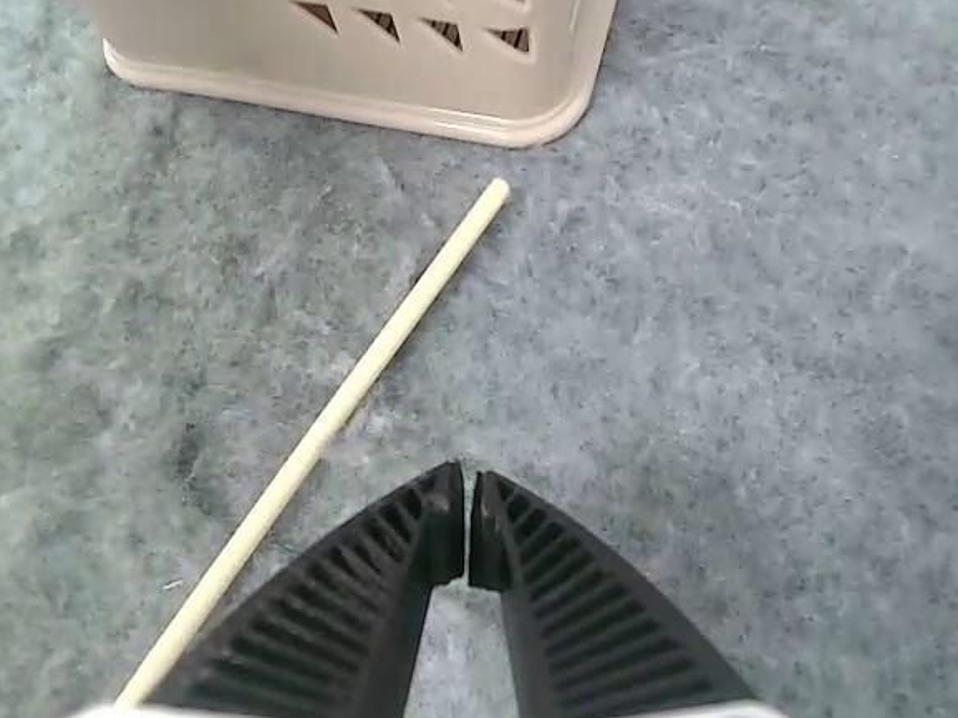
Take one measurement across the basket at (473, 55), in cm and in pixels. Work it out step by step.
True span: about 14.1 cm
Edge pixels: (106, 58), (599, 58)
Span in the image = 599 - 106 = 493 px
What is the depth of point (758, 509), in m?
0.16
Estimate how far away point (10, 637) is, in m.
0.17
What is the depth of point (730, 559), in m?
0.16
